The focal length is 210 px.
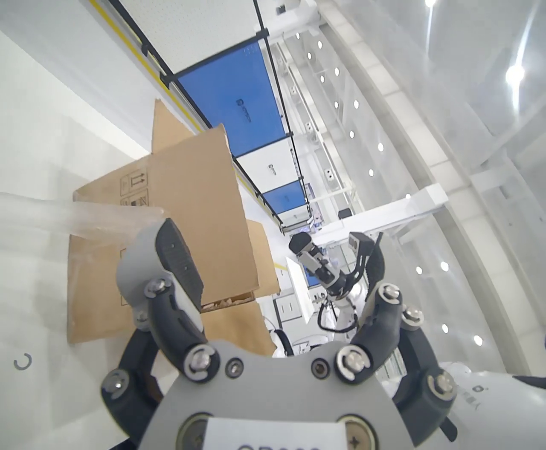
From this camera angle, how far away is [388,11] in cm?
418.7

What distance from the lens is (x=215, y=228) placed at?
24.1 cm

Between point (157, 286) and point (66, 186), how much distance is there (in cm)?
39.3

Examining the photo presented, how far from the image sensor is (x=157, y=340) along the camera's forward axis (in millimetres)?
64

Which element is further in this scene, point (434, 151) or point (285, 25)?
point (285, 25)

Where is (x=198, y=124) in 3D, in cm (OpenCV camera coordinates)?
(-103.0, -128.7, 254.9)

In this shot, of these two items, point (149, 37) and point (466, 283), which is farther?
point (466, 283)

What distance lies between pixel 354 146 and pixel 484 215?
393.8 centimetres

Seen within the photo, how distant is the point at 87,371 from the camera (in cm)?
25.6

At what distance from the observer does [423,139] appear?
4531mm

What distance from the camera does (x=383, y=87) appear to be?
16.046 ft

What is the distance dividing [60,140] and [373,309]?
1.657 ft

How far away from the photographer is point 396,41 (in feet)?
14.37

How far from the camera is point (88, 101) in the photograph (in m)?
1.09

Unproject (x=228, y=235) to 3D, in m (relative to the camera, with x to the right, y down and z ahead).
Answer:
(-0.057, 0.012, 0.235)

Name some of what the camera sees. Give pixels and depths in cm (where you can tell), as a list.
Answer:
- small open snap ring (22, 361)
- outer box wall (179, 213): 25.7 cm

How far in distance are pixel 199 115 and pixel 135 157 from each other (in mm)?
2412

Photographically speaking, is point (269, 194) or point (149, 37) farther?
point (269, 194)
